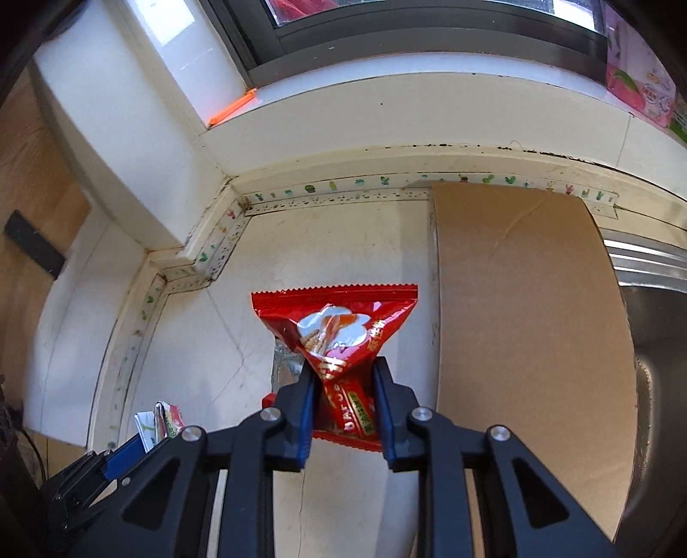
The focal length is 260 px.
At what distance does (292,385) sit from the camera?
9.5 centimetres

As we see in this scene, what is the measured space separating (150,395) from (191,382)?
7.2 centimetres

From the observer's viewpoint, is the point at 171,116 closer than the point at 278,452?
No

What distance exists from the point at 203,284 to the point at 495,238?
10.94 inches

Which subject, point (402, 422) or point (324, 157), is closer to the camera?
point (402, 422)

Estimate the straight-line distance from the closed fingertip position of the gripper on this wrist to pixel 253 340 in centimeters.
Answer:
10.3

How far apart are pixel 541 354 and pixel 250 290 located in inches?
9.24

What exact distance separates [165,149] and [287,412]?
10.27 inches

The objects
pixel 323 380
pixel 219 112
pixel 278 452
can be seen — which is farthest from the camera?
pixel 219 112

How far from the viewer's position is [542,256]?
15.5 centimetres

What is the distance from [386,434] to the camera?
74mm

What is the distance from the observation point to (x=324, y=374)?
95 mm

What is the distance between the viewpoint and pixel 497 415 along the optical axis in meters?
0.119

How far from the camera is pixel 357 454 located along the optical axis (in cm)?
14.0

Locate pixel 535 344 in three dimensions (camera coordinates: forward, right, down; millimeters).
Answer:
(130, 119, 30)

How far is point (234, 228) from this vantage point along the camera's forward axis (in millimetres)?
276

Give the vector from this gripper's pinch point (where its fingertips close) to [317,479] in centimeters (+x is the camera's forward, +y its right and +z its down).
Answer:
(0.8, -1.8, 8.1)

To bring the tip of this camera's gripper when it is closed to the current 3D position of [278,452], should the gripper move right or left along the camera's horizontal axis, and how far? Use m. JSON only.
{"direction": "left", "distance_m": 0.020}

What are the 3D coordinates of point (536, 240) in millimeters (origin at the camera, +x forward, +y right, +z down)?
(162, 150, -43)

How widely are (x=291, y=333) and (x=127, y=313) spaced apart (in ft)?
0.837

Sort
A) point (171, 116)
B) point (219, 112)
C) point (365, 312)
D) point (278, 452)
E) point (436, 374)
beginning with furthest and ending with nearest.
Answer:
point (219, 112)
point (171, 116)
point (436, 374)
point (365, 312)
point (278, 452)

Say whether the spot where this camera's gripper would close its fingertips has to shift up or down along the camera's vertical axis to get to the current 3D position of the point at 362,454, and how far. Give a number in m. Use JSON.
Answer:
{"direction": "down", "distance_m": 0.060}

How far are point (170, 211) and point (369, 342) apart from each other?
0.765 feet

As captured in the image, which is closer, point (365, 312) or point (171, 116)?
point (365, 312)

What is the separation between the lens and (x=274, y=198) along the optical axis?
27.7 centimetres

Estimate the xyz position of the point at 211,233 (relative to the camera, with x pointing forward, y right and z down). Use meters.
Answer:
(0.250, -0.142, -0.067)

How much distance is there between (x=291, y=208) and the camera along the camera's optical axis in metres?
0.268
